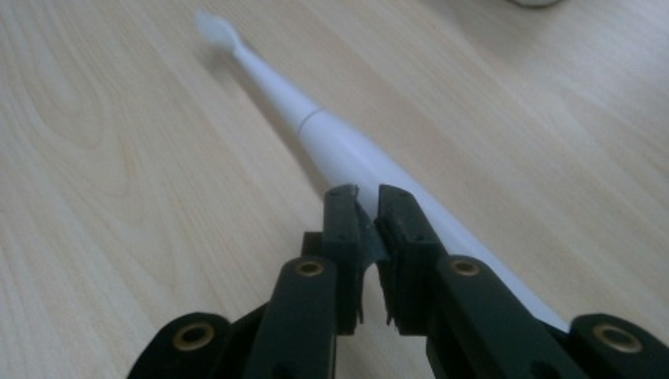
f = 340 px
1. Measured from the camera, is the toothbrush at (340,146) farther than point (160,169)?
No.
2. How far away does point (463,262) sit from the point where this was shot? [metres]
0.069 m.
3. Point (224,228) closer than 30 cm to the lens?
Yes.
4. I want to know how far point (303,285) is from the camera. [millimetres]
63 mm.
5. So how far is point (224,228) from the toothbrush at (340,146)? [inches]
2.2 in.
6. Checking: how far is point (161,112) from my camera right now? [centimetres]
15.9 cm.
